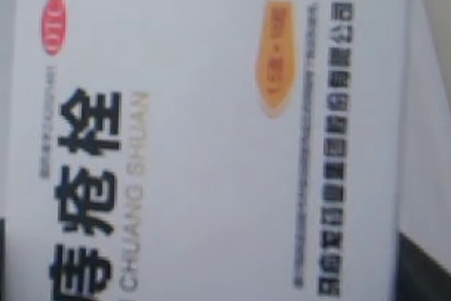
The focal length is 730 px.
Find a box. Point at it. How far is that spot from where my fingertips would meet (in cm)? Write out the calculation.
Where the fingertips would meet: pixel (194, 275), depth ≈ 12.0 cm
Box: pixel (202, 196), depth ≈ 10.6 cm
Ahead = object depth - fingertip depth = 10.6 - 12.0 = -1.4 cm
Right of the fingertips ≈ 0.1 cm
Down from the fingertips ≈ -1.5 cm
Straight-line distance = sqrt(ahead^2 + right^2 + down^2) = sqrt((-1.4)^2 + 0.1^2 + (-1.5)^2) = 2.1 cm
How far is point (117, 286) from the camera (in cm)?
10.8
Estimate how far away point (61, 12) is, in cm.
11.3
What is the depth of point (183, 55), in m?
0.108
